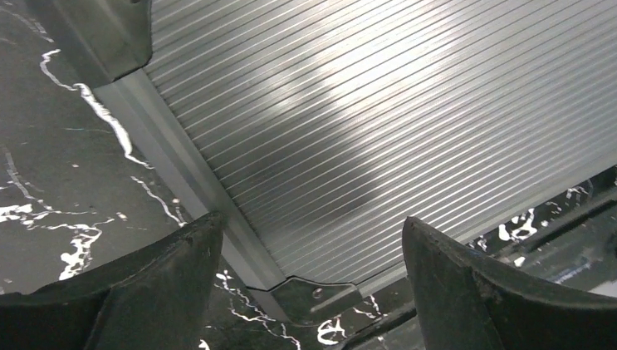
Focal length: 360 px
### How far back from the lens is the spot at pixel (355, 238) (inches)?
~6.7 in

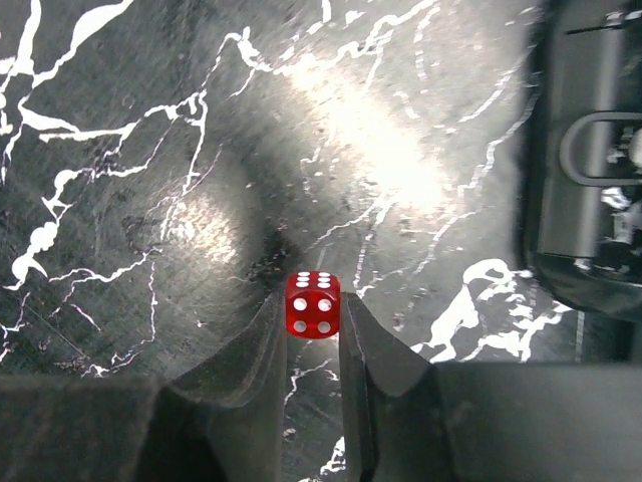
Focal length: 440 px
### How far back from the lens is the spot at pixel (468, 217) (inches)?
~7.7 in

